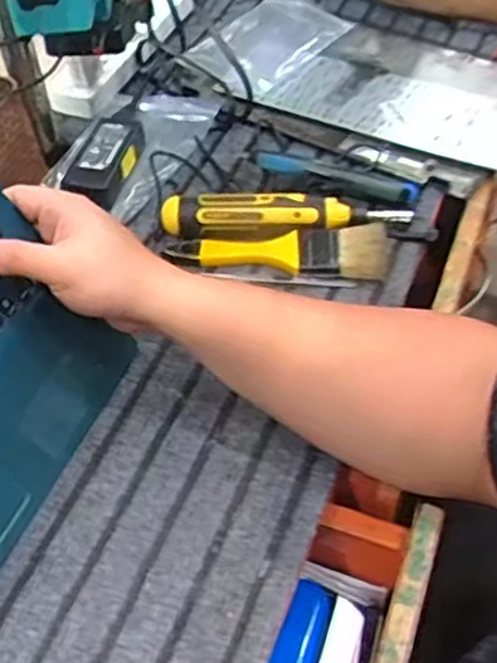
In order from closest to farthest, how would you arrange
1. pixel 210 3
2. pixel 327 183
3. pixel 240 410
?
pixel 240 410, pixel 327 183, pixel 210 3

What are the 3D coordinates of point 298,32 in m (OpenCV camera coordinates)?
(0.060, -0.356, 0.862)

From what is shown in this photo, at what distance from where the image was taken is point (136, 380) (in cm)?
57.0

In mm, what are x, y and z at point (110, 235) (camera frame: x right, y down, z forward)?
(-93, -64, 486)

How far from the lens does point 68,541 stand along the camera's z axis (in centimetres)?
48.9

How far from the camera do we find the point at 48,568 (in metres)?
0.48

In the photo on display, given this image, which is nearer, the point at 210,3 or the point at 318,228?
the point at 318,228

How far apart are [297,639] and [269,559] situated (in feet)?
0.24

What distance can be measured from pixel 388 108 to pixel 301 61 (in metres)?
0.13

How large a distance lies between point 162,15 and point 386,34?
271 millimetres

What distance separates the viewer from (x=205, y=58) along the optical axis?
0.79 metres

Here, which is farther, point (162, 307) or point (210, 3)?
point (210, 3)

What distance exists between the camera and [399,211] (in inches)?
26.27

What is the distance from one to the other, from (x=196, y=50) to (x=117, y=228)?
0.40 metres

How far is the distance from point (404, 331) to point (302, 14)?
1.815 feet

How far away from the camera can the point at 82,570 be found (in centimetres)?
47.7

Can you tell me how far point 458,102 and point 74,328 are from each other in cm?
48.9

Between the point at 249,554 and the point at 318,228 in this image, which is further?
the point at 318,228

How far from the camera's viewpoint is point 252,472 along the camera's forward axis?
0.52 m

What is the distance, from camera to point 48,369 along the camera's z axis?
520mm

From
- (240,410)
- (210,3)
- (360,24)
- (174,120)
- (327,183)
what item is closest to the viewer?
(240,410)

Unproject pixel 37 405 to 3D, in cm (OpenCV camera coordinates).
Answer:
(-14.9, 5.2, 50.9)

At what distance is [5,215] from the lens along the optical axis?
1.644 ft
